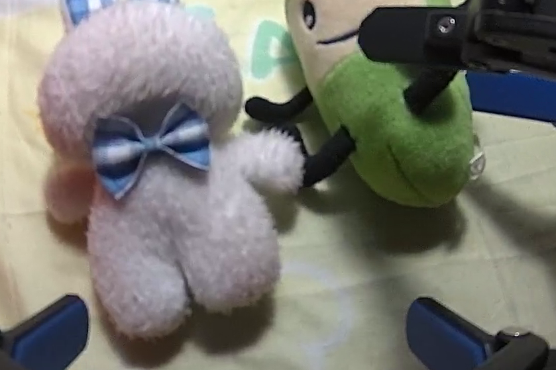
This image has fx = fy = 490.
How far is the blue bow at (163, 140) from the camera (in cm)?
16.7
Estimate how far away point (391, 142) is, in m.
0.176
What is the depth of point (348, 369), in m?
0.183
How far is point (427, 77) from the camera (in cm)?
16.2
